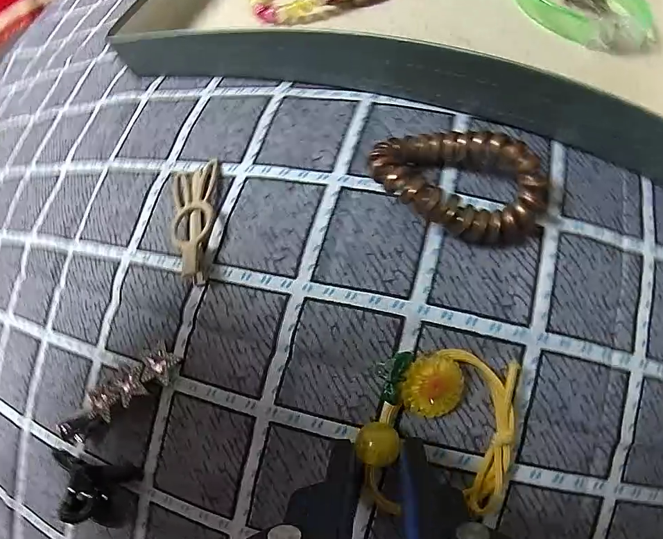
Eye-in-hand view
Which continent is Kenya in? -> Africa
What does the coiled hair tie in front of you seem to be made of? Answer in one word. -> Plastic
Distance of the spot near (x=89, y=490) from the lens? Use m. -> 0.124 m
Need depth of the cream hair clip near (x=195, y=216) from the camera. Use m. -> 0.162 m
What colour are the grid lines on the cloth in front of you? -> White with light blue dashes
Can you tell how far the sparkly star clip near (x=129, y=390) is from the camera? Use m. -> 0.139 m
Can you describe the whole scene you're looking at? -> Several hair accessories are spread out on a dark grey cloth with a pale grid pattern, including clips and hair ties. A shallow open box with more accessories in it sits at the back, and the tips of a dark gripper show at the bottom.
